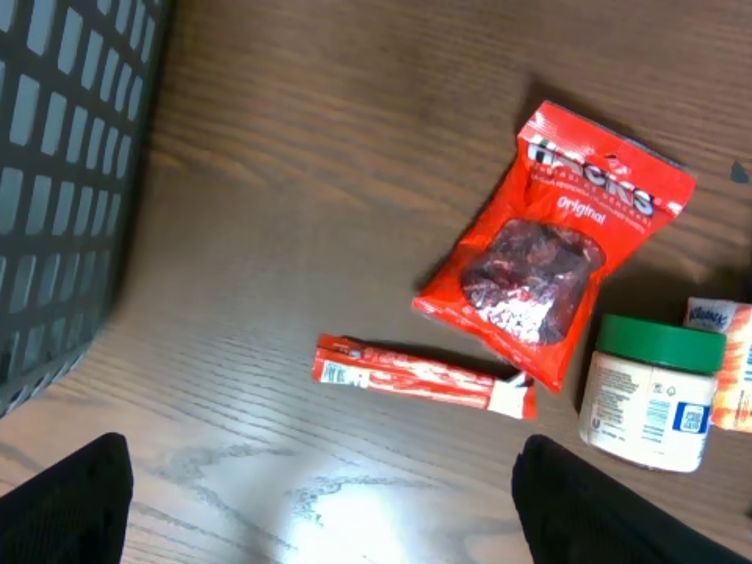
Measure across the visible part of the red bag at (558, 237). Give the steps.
Actual size ≈ 15.3 cm
Edge pixels: (490, 346), (621, 138)
Size in the image = √((621 − 490)² + (346 − 138)²) = 246 px
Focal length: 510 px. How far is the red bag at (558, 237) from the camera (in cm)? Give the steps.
Distance = focal length × actual size ÷ size in the image = 510 × 15.3 ÷ 246 = 31.7 cm
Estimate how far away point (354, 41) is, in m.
0.349
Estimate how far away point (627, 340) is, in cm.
30.0
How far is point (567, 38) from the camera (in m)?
0.340
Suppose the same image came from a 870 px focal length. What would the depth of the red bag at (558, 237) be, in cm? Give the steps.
Distance = focal length × actual size ÷ size in the image = 870 × 15.3 ÷ 246 = 54.1 cm
